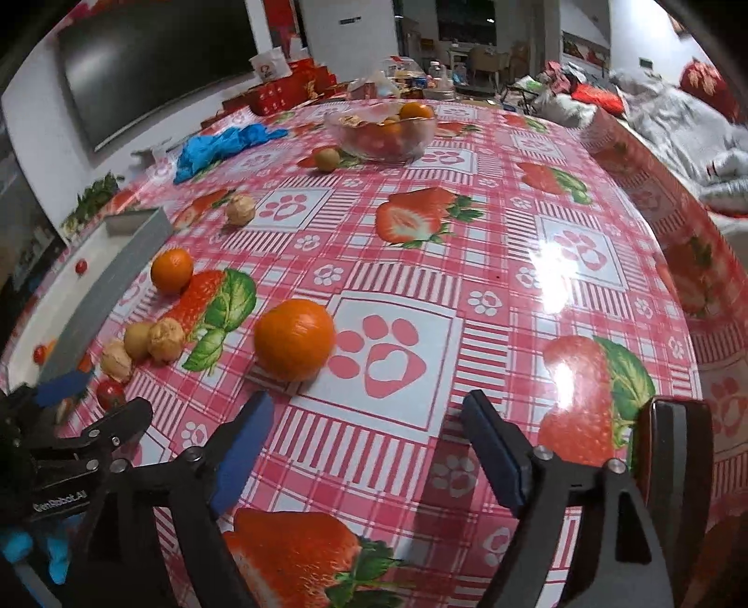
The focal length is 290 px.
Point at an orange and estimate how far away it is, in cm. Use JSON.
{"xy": [294, 336], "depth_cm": 11.4}
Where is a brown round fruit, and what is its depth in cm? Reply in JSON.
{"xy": [326, 159], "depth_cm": 26.0}
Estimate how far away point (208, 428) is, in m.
0.126
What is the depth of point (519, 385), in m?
0.121
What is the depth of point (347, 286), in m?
0.172
